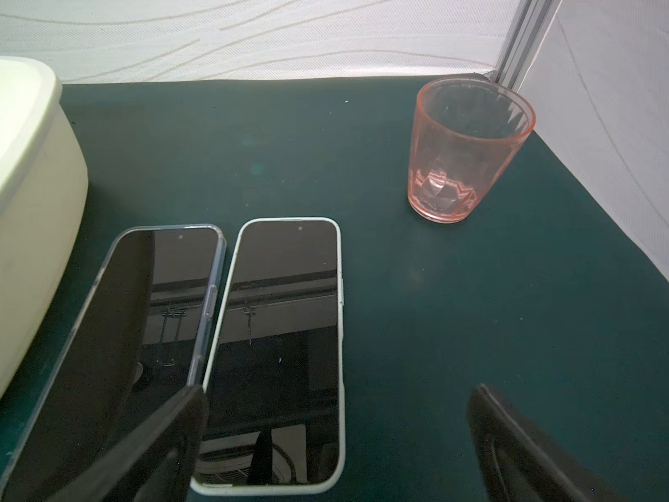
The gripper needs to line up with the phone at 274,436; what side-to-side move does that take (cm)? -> left 2.9 cm
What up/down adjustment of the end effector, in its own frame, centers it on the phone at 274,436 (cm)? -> down 5.7 cm
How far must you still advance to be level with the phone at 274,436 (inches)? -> 1.0 in
